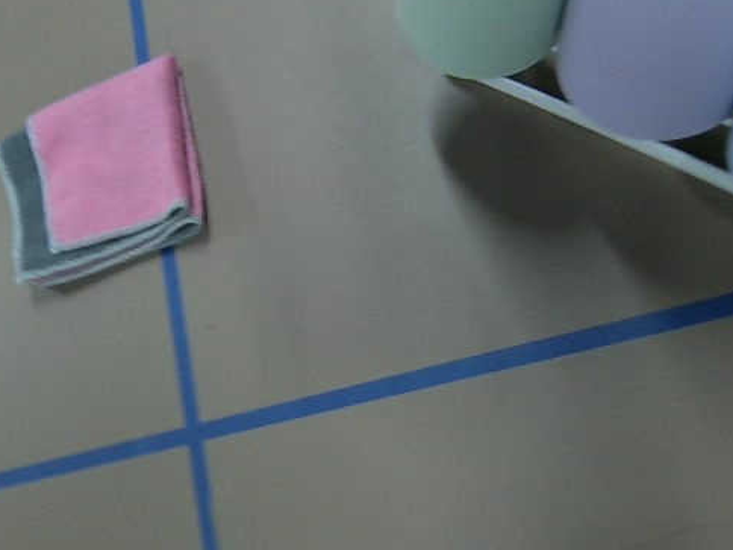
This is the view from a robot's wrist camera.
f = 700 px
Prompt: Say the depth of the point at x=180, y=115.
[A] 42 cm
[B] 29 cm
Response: [A] 42 cm

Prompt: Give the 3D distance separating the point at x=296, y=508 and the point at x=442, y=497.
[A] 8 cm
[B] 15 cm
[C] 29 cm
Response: [A] 8 cm

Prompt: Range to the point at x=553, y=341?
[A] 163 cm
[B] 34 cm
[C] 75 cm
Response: [B] 34 cm

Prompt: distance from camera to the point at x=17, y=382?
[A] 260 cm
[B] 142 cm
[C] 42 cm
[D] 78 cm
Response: [C] 42 cm

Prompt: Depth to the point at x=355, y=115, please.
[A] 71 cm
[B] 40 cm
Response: [B] 40 cm

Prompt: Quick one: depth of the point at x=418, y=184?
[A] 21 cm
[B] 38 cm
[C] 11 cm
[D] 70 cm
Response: [B] 38 cm

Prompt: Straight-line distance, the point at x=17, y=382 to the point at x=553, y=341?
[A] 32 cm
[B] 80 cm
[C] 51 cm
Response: [A] 32 cm

